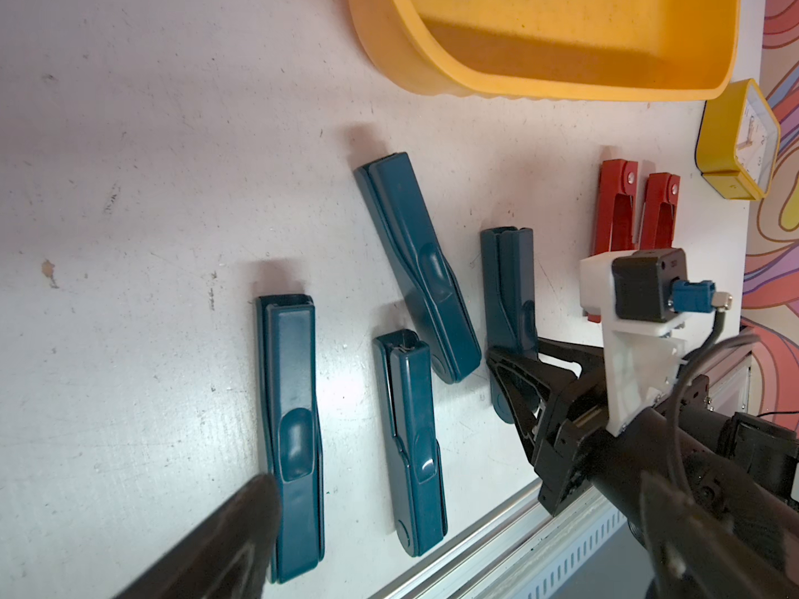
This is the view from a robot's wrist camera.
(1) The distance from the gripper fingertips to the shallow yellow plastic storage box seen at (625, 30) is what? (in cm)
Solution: I'd put it at 40 centimeters.
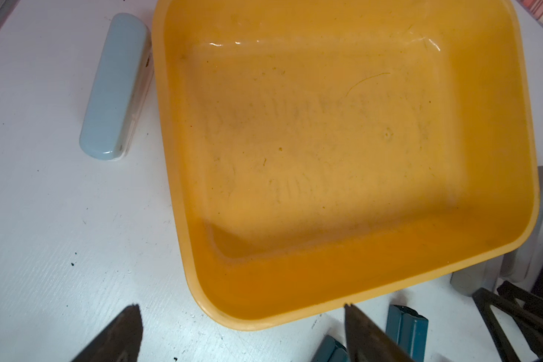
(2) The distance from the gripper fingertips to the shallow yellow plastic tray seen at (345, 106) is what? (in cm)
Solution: I'd put it at 25 centimeters.
